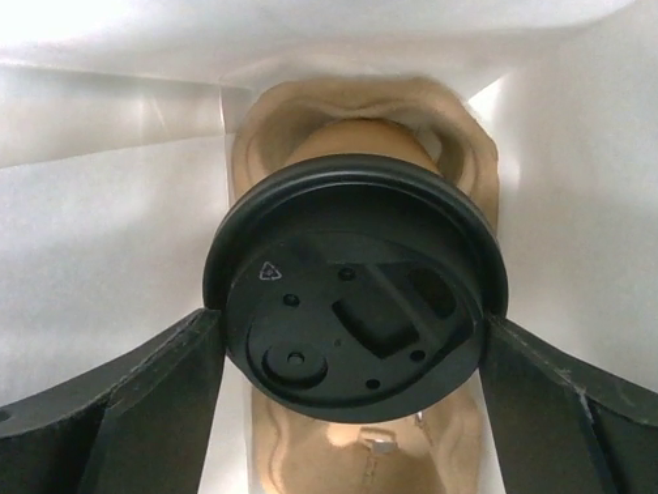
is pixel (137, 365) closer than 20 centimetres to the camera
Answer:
Yes.
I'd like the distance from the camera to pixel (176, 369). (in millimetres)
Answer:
About 110 millimetres from the camera.
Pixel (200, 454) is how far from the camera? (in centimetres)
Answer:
The camera is 12.6 centimetres from pixel (200, 454).
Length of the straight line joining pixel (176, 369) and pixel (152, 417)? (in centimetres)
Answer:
Roughly 1.4 centimetres.
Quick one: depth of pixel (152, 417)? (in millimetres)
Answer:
Depth: 98 millimetres.
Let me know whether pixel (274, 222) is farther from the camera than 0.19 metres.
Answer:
No.
